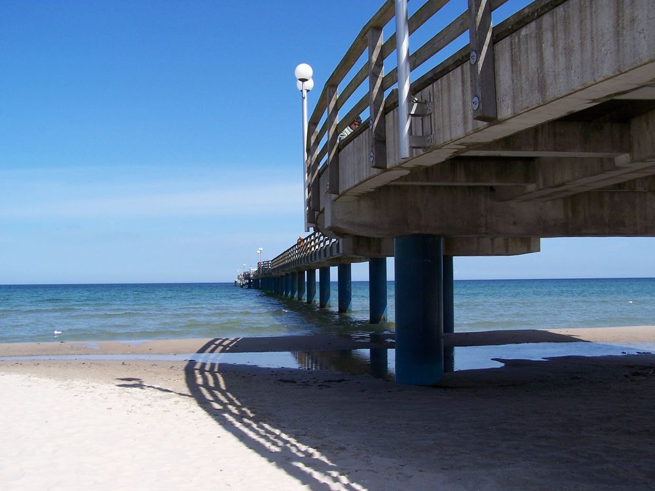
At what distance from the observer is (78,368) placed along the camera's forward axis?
45.9 feet

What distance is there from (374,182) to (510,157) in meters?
2.09

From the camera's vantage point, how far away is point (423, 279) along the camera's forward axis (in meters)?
10.8

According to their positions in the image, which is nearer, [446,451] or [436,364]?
[446,451]

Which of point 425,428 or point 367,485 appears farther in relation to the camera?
point 425,428

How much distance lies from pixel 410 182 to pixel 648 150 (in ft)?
9.95

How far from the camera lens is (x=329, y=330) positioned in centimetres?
2477

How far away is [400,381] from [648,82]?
810cm

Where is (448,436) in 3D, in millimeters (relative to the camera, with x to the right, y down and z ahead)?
(1373, 2177, 7098)

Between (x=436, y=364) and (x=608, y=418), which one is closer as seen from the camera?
(x=608, y=418)

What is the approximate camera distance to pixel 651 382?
11.4 m

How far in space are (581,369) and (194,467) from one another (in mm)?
10151

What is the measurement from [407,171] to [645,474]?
12.7ft

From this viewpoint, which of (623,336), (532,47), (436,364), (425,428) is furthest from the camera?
(623,336)

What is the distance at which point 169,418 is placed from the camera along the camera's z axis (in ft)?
26.6

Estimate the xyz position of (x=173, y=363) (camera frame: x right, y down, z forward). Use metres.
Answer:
(-3.67, 2.81, 14.86)

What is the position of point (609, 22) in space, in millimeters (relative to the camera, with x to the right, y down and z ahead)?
(1761, -1393, 3900)

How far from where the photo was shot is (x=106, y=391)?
10.3 m

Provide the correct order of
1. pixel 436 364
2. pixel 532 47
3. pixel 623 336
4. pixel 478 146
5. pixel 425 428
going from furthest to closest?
pixel 623 336 > pixel 436 364 > pixel 425 428 > pixel 478 146 > pixel 532 47

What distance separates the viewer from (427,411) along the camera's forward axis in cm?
860

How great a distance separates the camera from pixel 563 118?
261 inches

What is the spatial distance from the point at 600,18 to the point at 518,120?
1.01 meters

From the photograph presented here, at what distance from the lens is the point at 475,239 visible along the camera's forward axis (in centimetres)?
1875
